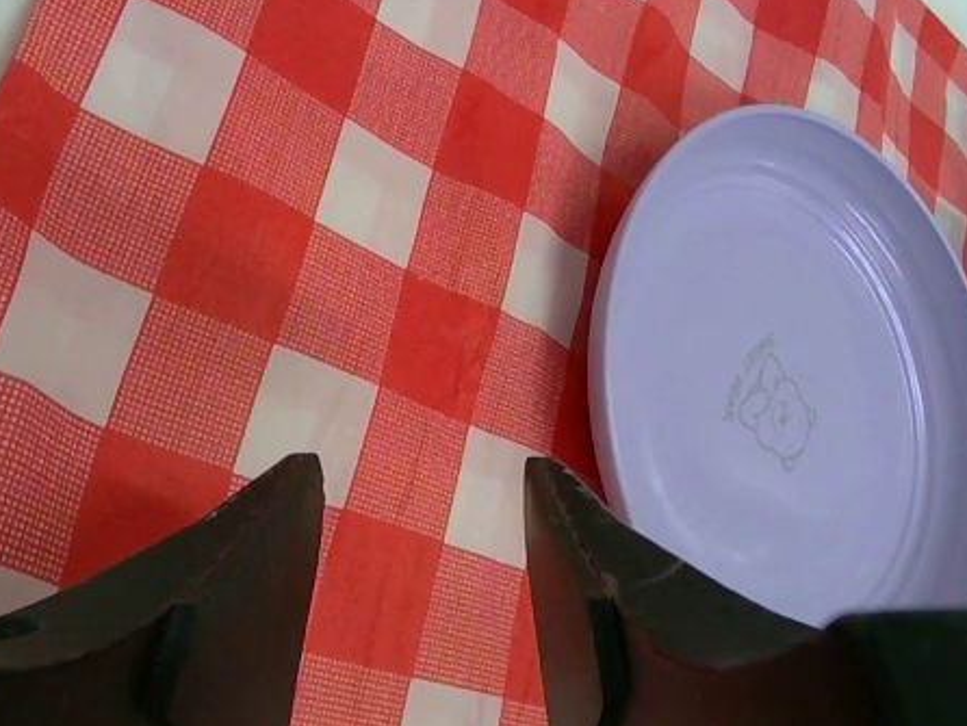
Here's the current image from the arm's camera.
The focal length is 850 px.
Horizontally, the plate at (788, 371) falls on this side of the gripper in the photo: right
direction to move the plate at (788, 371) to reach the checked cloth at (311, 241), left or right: left
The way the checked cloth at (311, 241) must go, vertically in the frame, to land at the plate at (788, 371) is down.
